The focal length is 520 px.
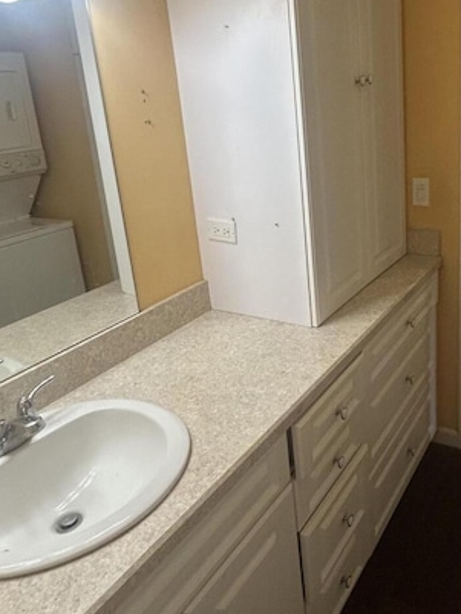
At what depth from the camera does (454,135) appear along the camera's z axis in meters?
1.77

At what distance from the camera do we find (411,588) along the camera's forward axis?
169 cm

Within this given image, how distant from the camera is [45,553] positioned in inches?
36.0

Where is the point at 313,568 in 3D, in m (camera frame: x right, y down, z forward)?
(0.23, 0.65, 1.40)

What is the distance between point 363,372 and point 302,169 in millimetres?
616

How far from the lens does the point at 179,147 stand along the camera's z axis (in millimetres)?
1563

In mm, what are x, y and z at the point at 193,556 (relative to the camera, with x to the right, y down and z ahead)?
(-50, 426, 999)

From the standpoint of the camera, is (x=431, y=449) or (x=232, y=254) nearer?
(x=232, y=254)

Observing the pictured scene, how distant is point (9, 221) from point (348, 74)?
101cm

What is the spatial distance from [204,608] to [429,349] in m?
1.36

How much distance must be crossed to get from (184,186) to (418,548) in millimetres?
1456

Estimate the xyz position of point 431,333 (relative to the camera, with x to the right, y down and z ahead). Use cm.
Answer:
(82, 10, 202)

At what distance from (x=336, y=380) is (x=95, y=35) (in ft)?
3.56

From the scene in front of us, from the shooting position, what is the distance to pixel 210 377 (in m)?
1.35

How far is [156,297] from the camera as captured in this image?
1.59m

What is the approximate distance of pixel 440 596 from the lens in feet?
5.42

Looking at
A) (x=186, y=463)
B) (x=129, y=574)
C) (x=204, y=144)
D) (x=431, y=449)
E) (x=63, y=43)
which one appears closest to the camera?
(x=129, y=574)

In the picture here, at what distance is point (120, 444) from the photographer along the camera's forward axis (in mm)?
1244

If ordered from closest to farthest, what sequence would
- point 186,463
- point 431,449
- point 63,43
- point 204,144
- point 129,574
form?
1. point 129,574
2. point 186,463
3. point 63,43
4. point 204,144
5. point 431,449

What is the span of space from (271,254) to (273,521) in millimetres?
695

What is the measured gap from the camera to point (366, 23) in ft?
4.93

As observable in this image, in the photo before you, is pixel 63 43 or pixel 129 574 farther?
pixel 63 43
